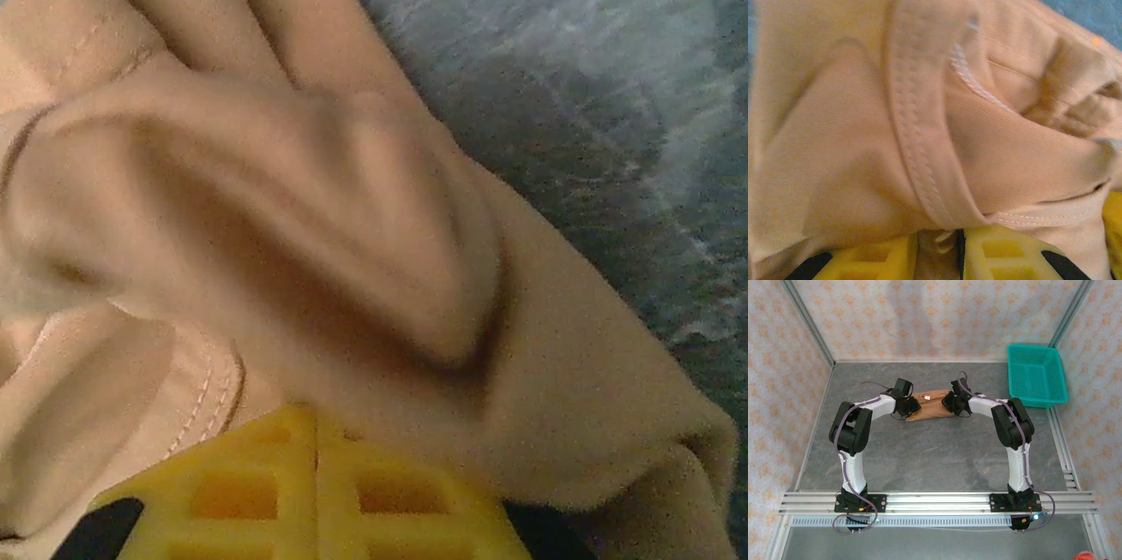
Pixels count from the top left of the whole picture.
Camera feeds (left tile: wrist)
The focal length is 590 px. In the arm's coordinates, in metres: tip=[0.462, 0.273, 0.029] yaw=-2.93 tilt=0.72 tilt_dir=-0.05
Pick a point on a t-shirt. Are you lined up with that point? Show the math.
T-shirt: at (254, 202)
Where the gripper would land, going straight down: (355, 408)
Gap right in the picture ≈ 0.004 m
Gap up in the picture ≈ 0.042 m
Picture right, in the arm's axes = (cos(yaw), sin(yaw)) = (cos(-2.93), sin(-2.93)) = (-0.978, -0.210)
Picture up, in the arm's axes = (-sin(yaw), cos(yaw)) = (0.210, -0.978)
Move = gap right × picture right + gap up × picture up = 0.004 × (-0.978, -0.210) + 0.042 × (0.210, -0.978) = (0.005, -0.042) m
Goal = tip + move = (0.462, 0.273) + (0.005, -0.042) = (0.467, 0.231) m
Length of the move = √(0.005² + (-0.042)²) = 0.042 m
Lined up (within 0.02 m)? 0.042 ≥ 0.02, so no
